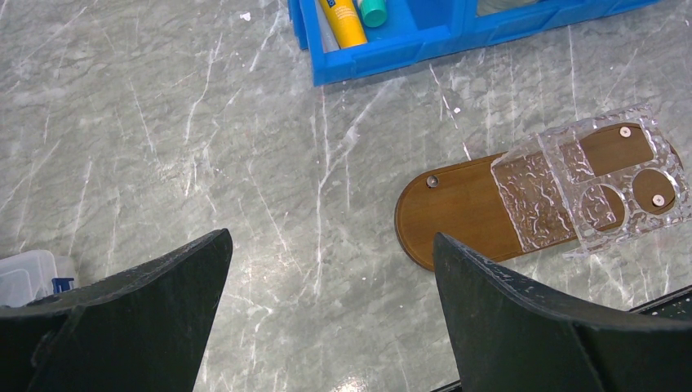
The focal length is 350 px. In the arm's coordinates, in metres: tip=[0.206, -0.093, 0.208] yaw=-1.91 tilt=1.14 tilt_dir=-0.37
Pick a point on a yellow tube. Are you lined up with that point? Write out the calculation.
Yellow tube: pixel (352, 28)
Spot straight below the gripper: (321, 267)
Offset right in the picture ≈ 0.023 m
Offset up in the picture ≈ 0.245 m
Picture right, in the arm's axes = (cos(yaw), sin(yaw)) = (cos(-1.91), sin(-1.91)) = (-0.333, -0.943)
Picture up, in the arm's axes = (-sin(yaw), cos(yaw)) = (0.943, -0.333)
Move = offset right · picture right + offset up · picture up = 0.023 · (-0.333, -0.943) + 0.245 · (0.943, -0.333) = (0.223, -0.103) m
Goal = tip + move = (0.206, -0.093) + (0.223, -0.103) = (0.429, -0.196) m
Length of the move = √(0.223² + (-0.103)²) = 0.246 m
Lined up (within 0.02 m)? 0.246 ≥ 0.02, so no
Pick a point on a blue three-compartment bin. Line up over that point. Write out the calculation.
Blue three-compartment bin: pixel (431, 28)
Spot straight below the gripper: (321, 267)
Offset right in the picture ≈ 0.099 m
Offset up in the picture ≈ 0.227 m
Picture right, in the arm's axes = (cos(yaw), sin(yaw)) = (cos(-1.91), sin(-1.91)) = (-0.333, -0.943)
Picture up, in the arm's axes = (-sin(yaw), cos(yaw)) = (0.943, -0.333)
Move = offset right · picture right + offset up · picture up = 0.099 · (-0.333, -0.943) + 0.227 · (0.943, -0.333) = (0.181, -0.169) m
Goal = tip + move = (0.206, -0.093) + (0.181, -0.169) = (0.387, -0.262) m
Length of the move = √(0.181² + (-0.169)²) = 0.248 m
Lined up before moving (within 0.02 m)? 0.248 ≥ 0.02, so no
